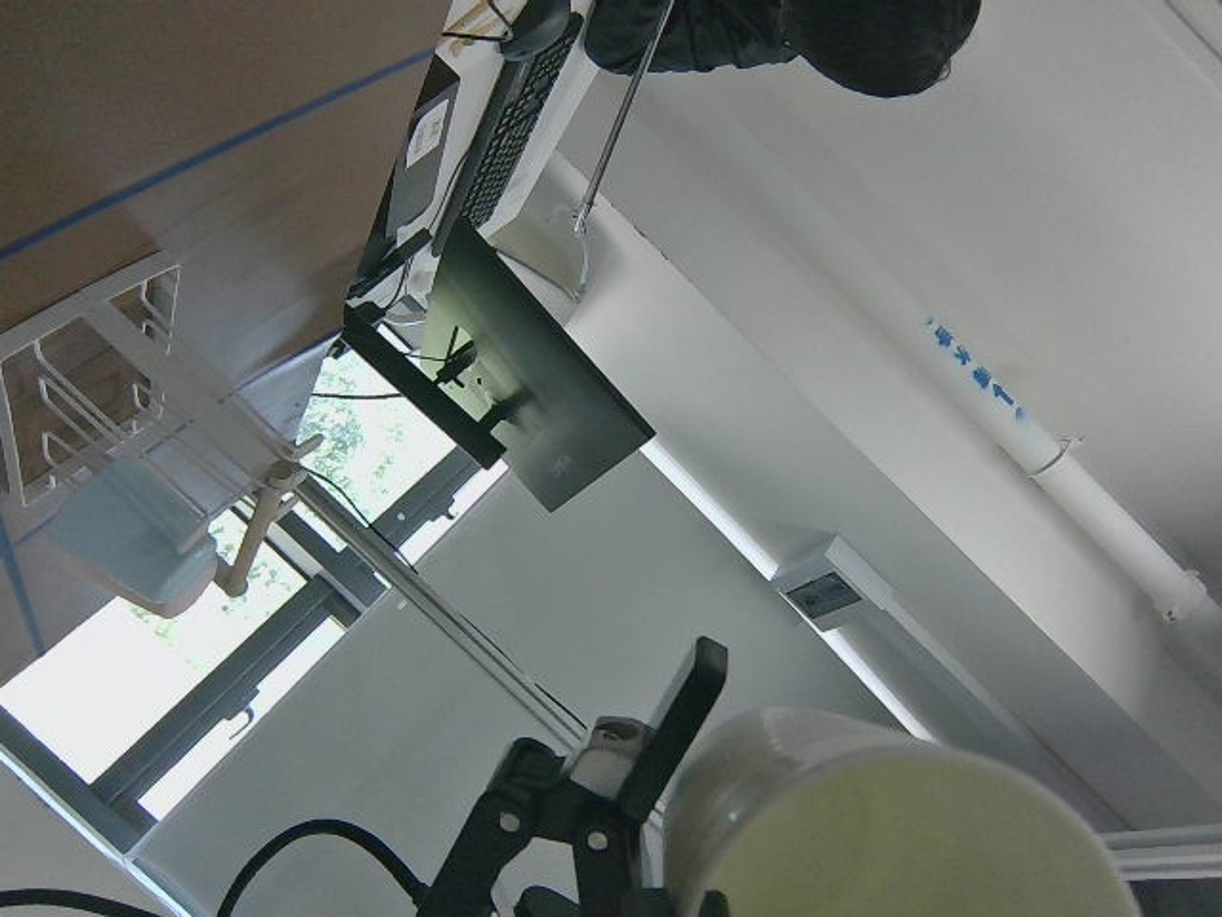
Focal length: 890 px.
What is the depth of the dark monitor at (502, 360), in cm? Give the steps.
Physical size ≈ 30.9 cm
Edges: (435, 284), (602, 472)
Size in pixels = sqrt((602 - 435)^2 + (472 - 284)^2) = 251 px
Depth = focal length * physical size / size in pixels = 890 * 30.9 / 251 = 109.6 cm
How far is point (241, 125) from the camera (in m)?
0.56
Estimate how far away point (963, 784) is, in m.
0.24
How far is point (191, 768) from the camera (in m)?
2.31
